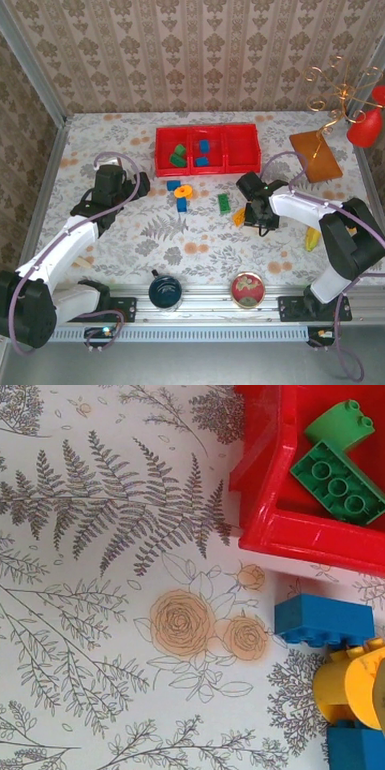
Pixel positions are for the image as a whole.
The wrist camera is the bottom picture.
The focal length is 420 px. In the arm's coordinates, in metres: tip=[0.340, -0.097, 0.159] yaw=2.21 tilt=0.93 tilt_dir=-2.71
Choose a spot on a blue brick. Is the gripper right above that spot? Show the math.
Blue brick: pixel (325, 619)
Where the gripper would land: (89, 710)
Error right in the image ~ 0.126 m
Error up in the image ~ 0.047 m
Image right, in the arm's axes = (cos(yaw), sin(yaw)) = (cos(2.21), sin(2.21)) = (-0.597, 0.803)
Image up, in the arm's axes = (-sin(yaw), cos(yaw)) = (-0.803, -0.597)
Move = error right * image right + error up * image up = 0.126 * (-0.597, 0.803) + 0.047 * (-0.803, -0.597) = (-0.113, 0.073) m
Goal = tip + move = (0.340, -0.097) + (-0.113, 0.073) = (0.227, -0.024) m
Distance to move = sqrt((-0.113)**2 + 0.073**2) = 0.135 m
Lined up (within 0.02 m)? 0.135 >= 0.02, so no
